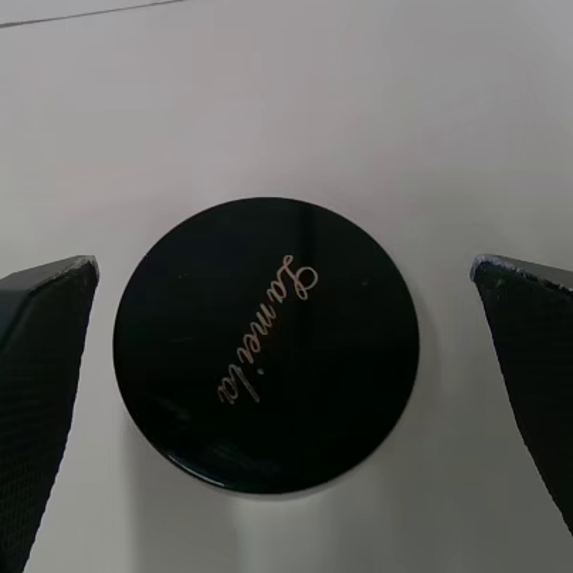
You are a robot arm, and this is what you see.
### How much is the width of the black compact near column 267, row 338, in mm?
roughly 50 mm

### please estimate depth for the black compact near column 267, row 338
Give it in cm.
The camera is 9.1 cm from the black compact near column 267, row 338.

